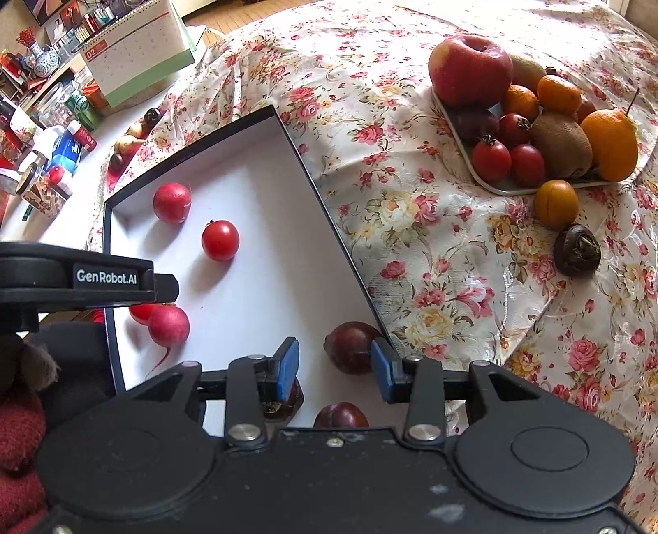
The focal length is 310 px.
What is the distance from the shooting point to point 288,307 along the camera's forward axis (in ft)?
0.766

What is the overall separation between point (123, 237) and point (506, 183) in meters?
0.381

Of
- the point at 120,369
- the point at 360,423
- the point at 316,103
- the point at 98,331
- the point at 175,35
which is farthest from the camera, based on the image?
the point at 175,35

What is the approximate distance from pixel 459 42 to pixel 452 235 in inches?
6.66

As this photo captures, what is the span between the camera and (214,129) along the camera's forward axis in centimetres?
38.1

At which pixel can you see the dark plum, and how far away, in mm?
(353,347), 189 mm

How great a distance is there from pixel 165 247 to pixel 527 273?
326 millimetres

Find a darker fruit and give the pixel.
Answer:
(284, 405)

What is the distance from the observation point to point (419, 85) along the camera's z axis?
0.250m

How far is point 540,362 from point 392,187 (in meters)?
0.170

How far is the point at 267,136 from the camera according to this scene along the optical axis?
0.292 m

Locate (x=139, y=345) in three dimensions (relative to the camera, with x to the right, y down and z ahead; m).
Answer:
(-0.187, 0.070, 0.240)

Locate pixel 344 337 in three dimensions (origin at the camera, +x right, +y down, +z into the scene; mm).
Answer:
(5, 42, 193)

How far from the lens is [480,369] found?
0.274 ft

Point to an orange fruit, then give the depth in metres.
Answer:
(556, 203), 0.184 metres

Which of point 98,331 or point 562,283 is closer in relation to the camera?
point 562,283

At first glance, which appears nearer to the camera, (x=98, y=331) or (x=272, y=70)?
(x=98, y=331)

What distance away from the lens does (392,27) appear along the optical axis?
333mm

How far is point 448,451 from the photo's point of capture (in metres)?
0.051

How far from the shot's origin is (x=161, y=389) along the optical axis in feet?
0.242
